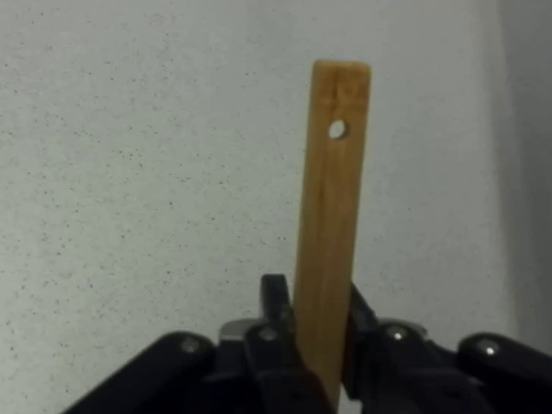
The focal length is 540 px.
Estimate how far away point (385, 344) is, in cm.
12.3
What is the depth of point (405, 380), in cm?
10.1
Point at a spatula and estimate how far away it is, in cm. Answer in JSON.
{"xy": [332, 194], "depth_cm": 13.2}
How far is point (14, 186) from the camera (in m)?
0.337
